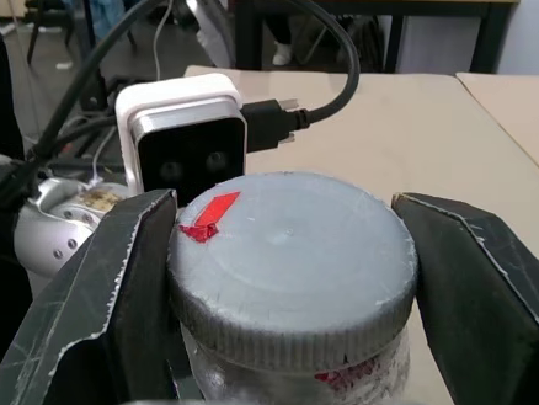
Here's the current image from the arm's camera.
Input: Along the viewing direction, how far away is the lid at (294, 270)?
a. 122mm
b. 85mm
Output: b
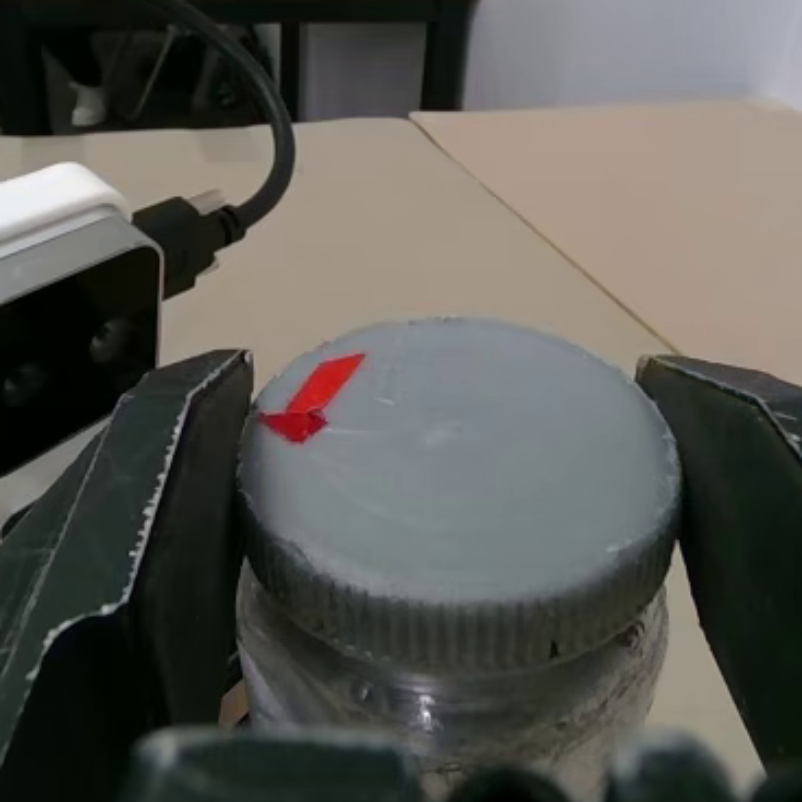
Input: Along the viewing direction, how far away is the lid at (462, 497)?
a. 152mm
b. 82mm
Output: b
